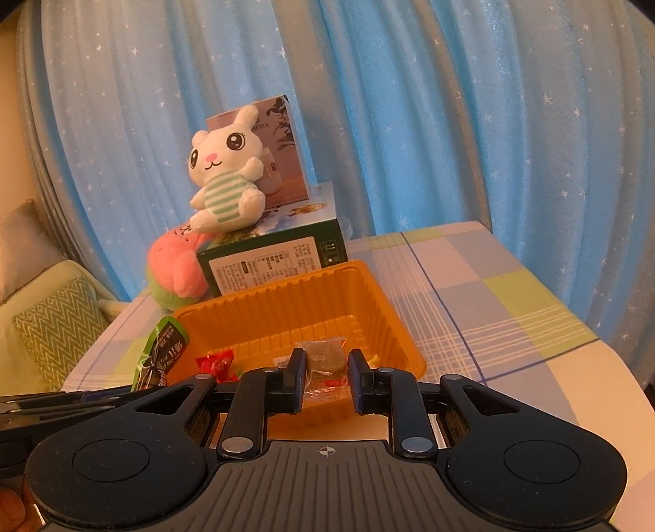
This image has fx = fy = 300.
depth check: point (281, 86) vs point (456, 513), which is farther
Point (281, 86).

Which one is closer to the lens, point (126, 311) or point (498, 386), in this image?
Point (498, 386).

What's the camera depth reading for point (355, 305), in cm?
About 40.0 centimeters.

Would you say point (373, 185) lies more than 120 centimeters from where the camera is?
No.

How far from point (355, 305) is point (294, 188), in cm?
About 23.2 centimeters.

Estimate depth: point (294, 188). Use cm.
About 49.8 centimeters.

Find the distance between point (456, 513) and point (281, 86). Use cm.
About 77.7 centimeters.

